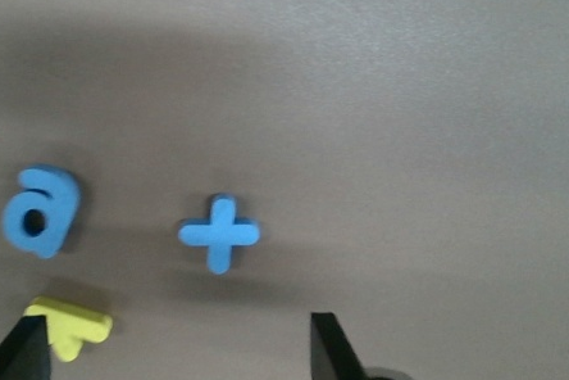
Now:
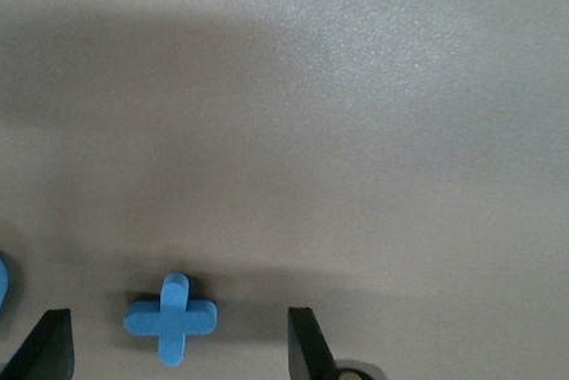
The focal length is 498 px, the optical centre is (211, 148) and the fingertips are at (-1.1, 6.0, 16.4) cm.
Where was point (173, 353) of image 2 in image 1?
[220, 262]
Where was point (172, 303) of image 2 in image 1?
[221, 217]
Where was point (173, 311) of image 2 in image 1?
[221, 224]
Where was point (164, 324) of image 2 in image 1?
[214, 235]
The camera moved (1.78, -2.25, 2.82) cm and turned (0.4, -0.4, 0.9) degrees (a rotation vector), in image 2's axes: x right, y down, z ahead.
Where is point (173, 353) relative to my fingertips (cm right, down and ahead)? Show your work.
Same point in image 1: (220, 262)
Lens distortion: small
With the camera's turn undone = (220, 262) rotated by (-0.4, 0.4, -0.9) degrees = (225, 266)
Disparity in y = 266 − 353 = -87 px
Pixels from centre = 266 − 148 = 118 px
Depth = (focal length × move down − pixels from centre × move ahead) / disparity = (498 × (-2.25) − 118 × 2.82) / (-87) = (-1120.5 − 332.76) / (-87) = -1453.26 / (-87) = 16.7 cm
Right of the camera = (x − centre x) × depth / focal length = (173 − 211) × 16.7 / 498 = -1.3 cm
Down from the camera = (y − centre y) × depth / focal length = (353 − 148) × 16.7 / 498 = 6.9 cm
From the fingertips = (right, down, depth) − fingertips = (-1.3, 6.9, 16.7) − (-1.1, 6.0, 16.4) = (-0.2, 0.9, 0.3) cm
Between the fingers? yes
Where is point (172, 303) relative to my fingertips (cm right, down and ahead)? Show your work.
Same point in image 1: (221, 217)
Lens distortion: small
With the camera's turn undone = (221, 217) rotated by (-0.4, 0.4, -0.9) degrees = (226, 220)
Disparity in y = 220 − 303 = -83 px
Pixels from centre = 220 − 148 = 72 px
Depth = (focal length × move down − pixels from centre × move ahead) / disparity = (498 × (-2.25) − 72 × 2.82) / (-83) = (-1120.5 − 203.04) / (-83) = -1323.54 / (-83) = 15.9 cm
Right of the camera = (x − centre x) × depth / focal length = (172 − 211) × 15.9 / 498 = -1.2 cm
Down from the camera = (y − centre y) × depth / focal length = (303 − 148) × 15.9 / 498 = 4.9 cm
From the fingertips = (right, down, depth) − fingertips = (-1.2, 4.9, 15.9) − (-1.1, 6.0, 16.4) = (-0.1, -1.1, -0.5) cm
Between the fingers? maybe
